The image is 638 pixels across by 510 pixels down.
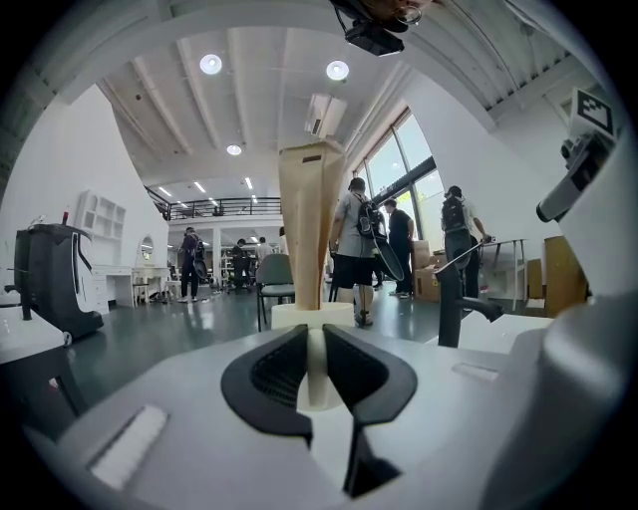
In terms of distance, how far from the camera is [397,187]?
3.786 meters

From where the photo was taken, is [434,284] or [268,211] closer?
[434,284]

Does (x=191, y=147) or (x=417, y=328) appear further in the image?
(x=191, y=147)

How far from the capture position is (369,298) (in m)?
1.571

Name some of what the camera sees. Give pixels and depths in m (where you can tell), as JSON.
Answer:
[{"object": "white cap", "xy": [311, 317]}, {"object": "faucet", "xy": [454, 298], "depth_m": 0.196}, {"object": "beige tube", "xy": [305, 224]}]

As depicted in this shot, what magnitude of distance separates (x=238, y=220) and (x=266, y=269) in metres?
5.150

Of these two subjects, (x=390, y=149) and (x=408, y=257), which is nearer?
(x=408, y=257)

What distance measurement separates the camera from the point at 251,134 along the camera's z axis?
5.043 metres

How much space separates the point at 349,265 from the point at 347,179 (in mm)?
5774

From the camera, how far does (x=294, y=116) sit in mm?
4327

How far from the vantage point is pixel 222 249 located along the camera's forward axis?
5570mm

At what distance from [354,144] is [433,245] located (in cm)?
444.6

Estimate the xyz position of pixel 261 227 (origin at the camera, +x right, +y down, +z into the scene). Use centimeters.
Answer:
(-228.6, -105.6, 609.3)

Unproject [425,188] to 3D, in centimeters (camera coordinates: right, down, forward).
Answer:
(263.2, -154.8, 302.3)

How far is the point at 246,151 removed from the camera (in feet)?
19.368

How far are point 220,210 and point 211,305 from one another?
15.799 feet

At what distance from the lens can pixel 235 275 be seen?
3.897 metres

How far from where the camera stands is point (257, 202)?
20.482 ft
